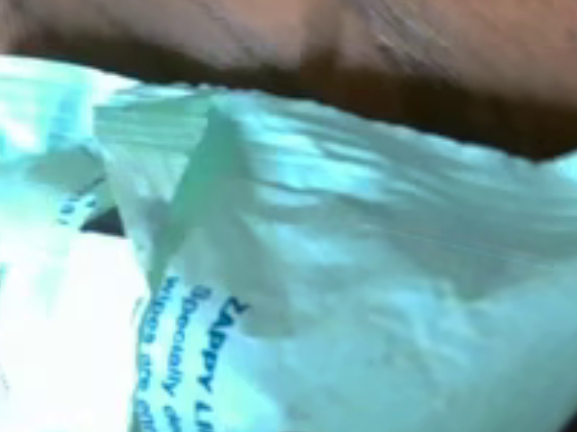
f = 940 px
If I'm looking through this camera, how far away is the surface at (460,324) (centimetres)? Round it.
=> ~7 centimeters
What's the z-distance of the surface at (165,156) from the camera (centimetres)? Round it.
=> ~8 centimeters
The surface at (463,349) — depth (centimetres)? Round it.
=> ~7 centimeters
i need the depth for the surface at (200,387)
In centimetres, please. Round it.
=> ~7 centimeters
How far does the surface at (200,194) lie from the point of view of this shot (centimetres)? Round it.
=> ~8 centimeters
